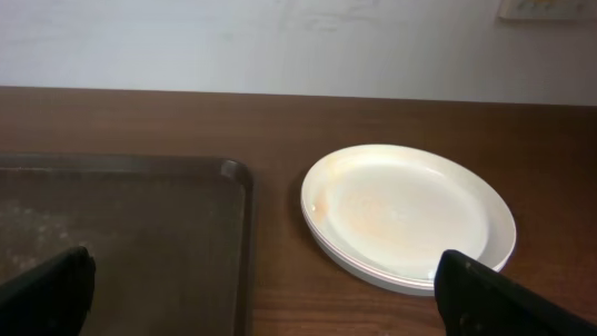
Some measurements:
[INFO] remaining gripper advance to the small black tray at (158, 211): 222 millimetres.
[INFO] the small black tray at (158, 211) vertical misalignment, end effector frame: Down: 148 millimetres.
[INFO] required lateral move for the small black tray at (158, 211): Left.
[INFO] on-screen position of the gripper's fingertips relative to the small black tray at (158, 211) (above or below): Below.
